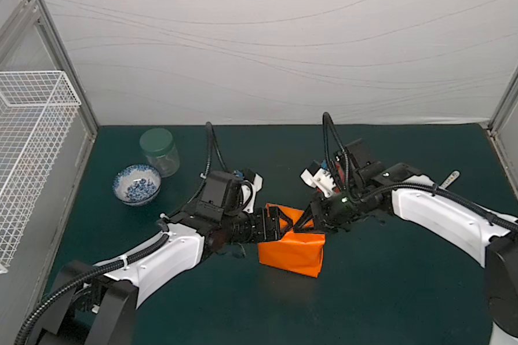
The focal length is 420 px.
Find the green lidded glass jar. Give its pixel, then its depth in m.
(158, 145), 1.056 m
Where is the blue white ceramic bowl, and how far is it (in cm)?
(137, 184), 109.4 cm
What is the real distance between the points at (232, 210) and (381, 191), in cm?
26.2
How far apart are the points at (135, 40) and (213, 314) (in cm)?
67.8
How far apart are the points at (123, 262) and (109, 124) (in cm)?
83.0
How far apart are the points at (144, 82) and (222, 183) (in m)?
0.58
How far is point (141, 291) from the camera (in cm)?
47.1
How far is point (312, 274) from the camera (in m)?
0.95
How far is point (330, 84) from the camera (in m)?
1.16
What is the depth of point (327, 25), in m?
1.03
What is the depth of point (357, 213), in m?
0.77
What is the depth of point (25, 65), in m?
0.96
